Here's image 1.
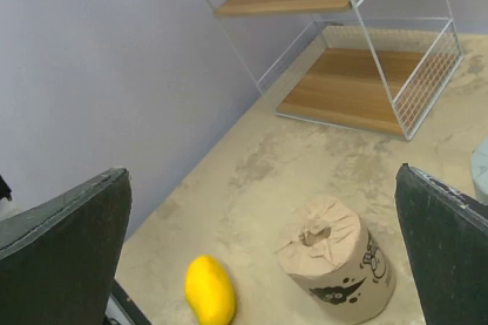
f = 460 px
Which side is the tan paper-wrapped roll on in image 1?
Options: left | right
right
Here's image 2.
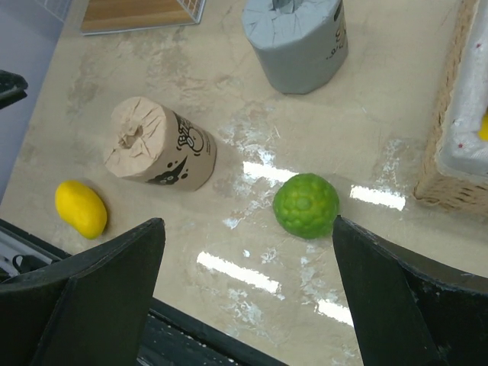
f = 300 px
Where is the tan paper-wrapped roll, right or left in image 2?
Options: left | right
left
